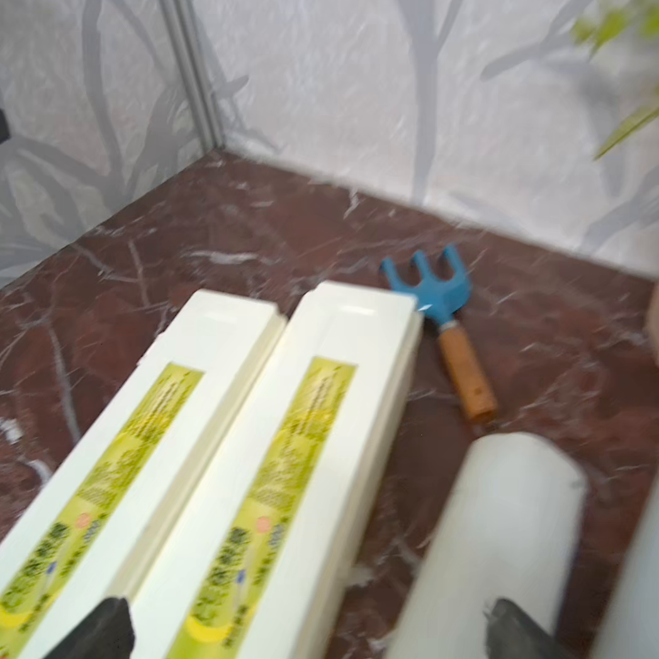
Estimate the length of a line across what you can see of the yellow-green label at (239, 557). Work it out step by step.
Actual size ≈ 2.8 cm
Opposite edges: (219, 548), (271, 571)
Size in pixels = √((271 - 219)² + (571 - 548)²) = 57 px
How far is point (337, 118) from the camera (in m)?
0.564
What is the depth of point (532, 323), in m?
0.384
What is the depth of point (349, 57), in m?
0.503
